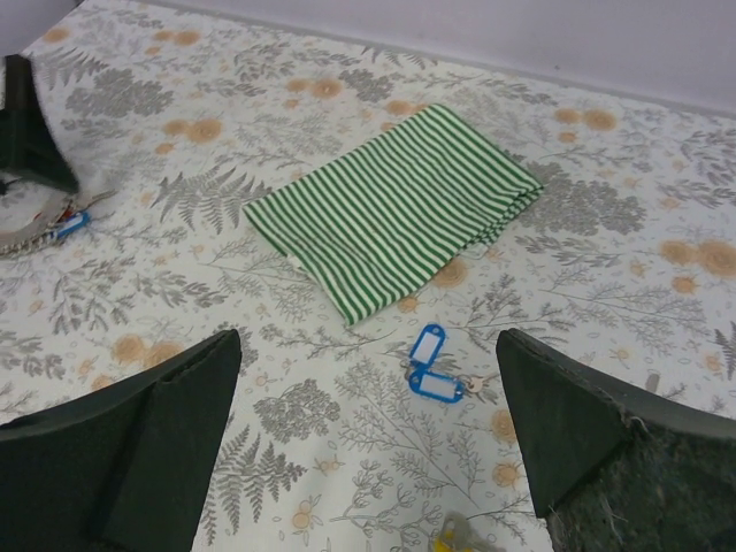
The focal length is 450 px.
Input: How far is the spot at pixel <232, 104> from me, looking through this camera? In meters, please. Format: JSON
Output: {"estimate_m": 0.605}
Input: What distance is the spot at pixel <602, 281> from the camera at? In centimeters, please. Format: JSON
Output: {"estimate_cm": 44.8}
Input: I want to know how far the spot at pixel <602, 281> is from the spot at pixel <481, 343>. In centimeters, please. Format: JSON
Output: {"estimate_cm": 14.4}
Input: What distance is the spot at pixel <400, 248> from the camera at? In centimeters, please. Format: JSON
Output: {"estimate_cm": 46.4}
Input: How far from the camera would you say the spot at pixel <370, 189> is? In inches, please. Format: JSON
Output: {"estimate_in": 20.0}
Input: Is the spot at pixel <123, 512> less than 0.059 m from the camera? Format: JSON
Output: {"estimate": false}
